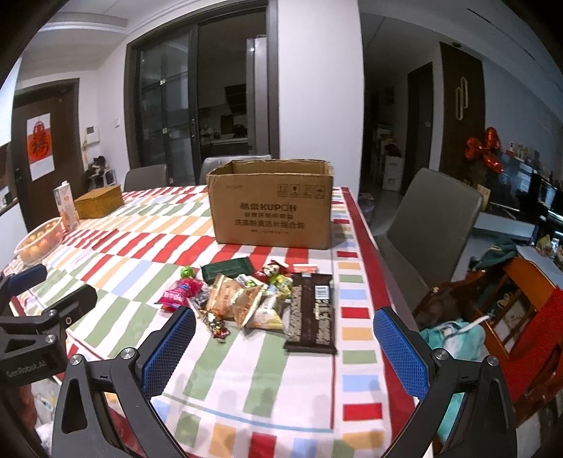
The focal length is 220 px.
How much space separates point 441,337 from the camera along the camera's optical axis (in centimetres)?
36.6

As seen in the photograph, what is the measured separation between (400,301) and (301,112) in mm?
1401

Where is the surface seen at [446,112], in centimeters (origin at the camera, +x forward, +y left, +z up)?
(152.1, -172.8, 139.3)

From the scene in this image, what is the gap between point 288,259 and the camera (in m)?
0.387

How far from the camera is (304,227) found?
39.1 centimetres

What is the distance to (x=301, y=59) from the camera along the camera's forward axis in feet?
3.535

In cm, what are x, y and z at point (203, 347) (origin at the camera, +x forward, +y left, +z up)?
(22.8, 9.7, -12.6)

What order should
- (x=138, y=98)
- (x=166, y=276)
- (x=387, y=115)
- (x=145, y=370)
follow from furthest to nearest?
1. (x=387, y=115)
2. (x=138, y=98)
3. (x=166, y=276)
4. (x=145, y=370)

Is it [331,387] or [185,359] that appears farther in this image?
[185,359]

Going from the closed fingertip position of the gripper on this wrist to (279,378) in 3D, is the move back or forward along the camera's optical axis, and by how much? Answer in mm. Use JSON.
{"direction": "forward", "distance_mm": 66}

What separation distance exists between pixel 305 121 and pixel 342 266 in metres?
1.290

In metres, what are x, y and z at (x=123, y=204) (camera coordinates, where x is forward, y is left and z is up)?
(0.742, 0.701, 0.167)

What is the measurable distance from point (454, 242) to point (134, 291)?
80.5cm

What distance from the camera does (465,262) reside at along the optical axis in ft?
1.649

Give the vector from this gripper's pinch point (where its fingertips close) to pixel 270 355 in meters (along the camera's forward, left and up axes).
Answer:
(0.093, 0.017, -0.090)

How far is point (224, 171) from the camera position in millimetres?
444

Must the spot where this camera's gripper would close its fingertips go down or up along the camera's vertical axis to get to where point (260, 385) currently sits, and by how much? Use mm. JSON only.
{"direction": "down", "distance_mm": 109}

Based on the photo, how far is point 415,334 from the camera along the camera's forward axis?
0.246ft

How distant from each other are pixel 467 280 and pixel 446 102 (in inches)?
92.58

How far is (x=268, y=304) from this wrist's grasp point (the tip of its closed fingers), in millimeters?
132

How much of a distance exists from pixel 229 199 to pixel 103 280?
31.3 centimetres

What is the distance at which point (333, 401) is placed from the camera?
16.8 cm

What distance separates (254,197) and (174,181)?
184.1cm

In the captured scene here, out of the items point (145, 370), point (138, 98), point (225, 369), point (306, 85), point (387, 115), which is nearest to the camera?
point (145, 370)

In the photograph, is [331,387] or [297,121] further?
[297,121]

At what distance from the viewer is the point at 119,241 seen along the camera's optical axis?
1.500 feet

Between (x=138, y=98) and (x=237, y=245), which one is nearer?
(x=237, y=245)
